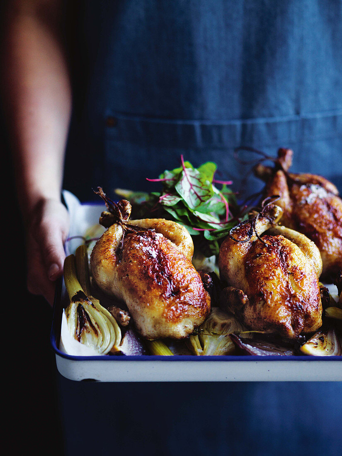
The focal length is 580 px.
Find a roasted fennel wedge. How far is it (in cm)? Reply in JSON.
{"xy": [88, 310], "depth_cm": 59.6}
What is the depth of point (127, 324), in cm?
58.5
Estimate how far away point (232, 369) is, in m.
0.554
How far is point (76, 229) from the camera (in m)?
0.818
